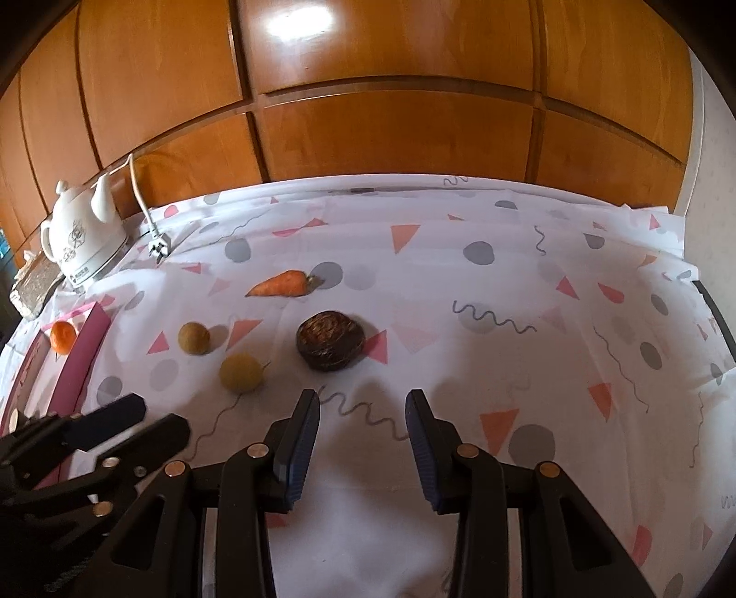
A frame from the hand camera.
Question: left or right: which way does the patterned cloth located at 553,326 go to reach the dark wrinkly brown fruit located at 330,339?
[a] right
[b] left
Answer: [b] left

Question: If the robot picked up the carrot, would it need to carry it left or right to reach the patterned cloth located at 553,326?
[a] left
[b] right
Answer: [b] right

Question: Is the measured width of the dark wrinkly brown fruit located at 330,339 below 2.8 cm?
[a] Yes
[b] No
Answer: [b] No

